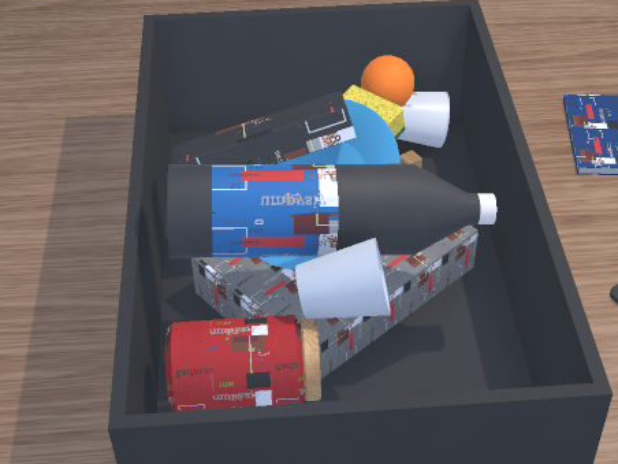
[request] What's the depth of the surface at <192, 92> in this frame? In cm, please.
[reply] 133.1 cm.
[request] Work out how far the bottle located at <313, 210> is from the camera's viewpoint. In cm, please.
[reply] 97.2 cm.
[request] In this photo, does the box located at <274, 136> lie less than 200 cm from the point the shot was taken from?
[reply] Yes.
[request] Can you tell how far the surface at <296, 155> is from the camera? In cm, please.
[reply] 110.0 cm.
